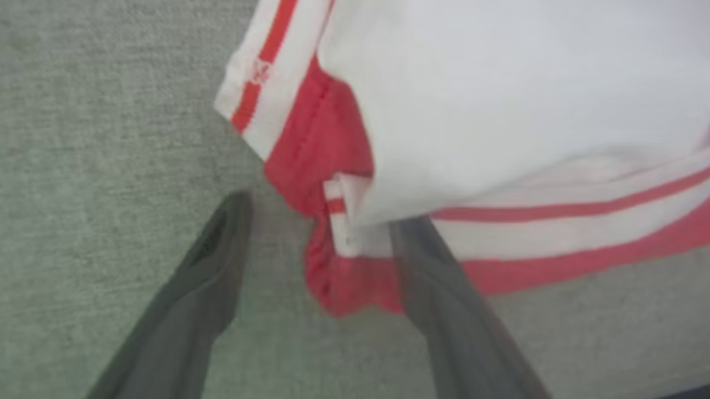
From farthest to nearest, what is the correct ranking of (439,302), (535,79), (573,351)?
1. (573,351)
2. (535,79)
3. (439,302)

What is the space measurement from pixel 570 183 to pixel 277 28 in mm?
80

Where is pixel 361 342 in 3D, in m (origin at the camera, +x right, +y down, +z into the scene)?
(0.002, 0.036, 0.107)

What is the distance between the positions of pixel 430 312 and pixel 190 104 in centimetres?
6.7

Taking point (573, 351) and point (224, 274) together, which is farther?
point (573, 351)

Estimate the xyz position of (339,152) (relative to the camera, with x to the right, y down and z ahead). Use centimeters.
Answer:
(-0.4, -1.1, 9.3)

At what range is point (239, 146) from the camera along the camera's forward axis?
3.70 inches

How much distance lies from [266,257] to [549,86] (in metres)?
0.078

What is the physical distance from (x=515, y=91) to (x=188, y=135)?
0.076m

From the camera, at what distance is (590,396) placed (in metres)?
0.122

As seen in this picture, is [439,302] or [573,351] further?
[573,351]

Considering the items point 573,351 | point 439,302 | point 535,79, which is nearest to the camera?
point 439,302

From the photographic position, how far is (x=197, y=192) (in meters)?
0.094

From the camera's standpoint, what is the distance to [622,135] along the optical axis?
0.101 m

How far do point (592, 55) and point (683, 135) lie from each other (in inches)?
1.29

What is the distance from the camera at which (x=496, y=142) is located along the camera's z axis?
9.6 centimetres

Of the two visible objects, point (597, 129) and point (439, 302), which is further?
point (597, 129)

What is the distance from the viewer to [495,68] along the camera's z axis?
0.313 feet

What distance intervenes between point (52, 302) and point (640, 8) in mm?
157

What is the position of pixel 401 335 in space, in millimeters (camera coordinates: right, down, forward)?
(12, 34, 109)

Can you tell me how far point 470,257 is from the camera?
10.6cm

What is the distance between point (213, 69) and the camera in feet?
0.298

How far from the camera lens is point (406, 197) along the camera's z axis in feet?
0.302
